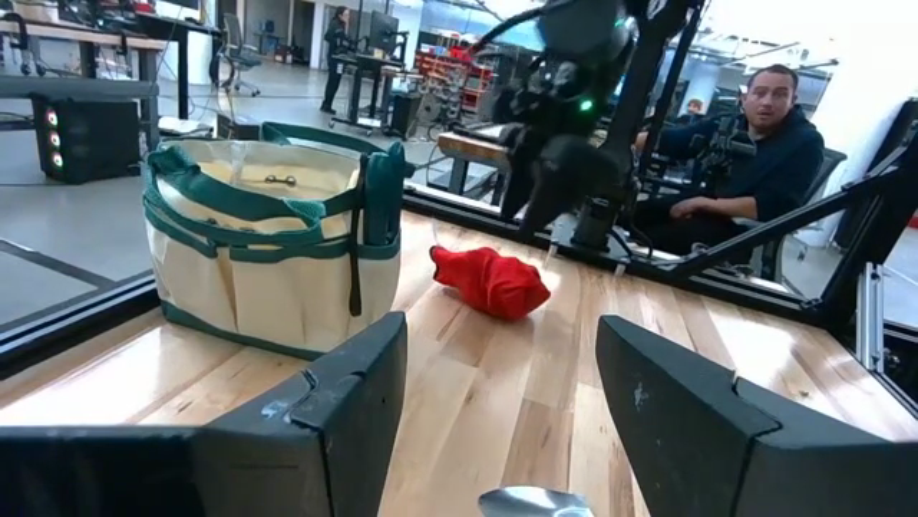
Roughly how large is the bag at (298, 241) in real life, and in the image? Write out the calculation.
Physical size ≈ 18.5 cm
Edge pixels: (147, 222), (399, 255)
Size in pixels = √((399 - 147)² + (255 - 222)²) = 254 px
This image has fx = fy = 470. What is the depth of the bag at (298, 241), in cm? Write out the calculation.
Distance = focal length · physical size / size in pixels = 470 · 18.5 / 254 = 34.2 cm
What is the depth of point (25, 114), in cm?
292.0
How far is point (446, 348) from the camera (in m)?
0.45
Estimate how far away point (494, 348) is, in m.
0.46
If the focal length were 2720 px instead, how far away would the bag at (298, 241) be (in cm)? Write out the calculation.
Distance = focal length · physical size / size in pixels = 2720 · 18.5 / 254 = 198.1 cm
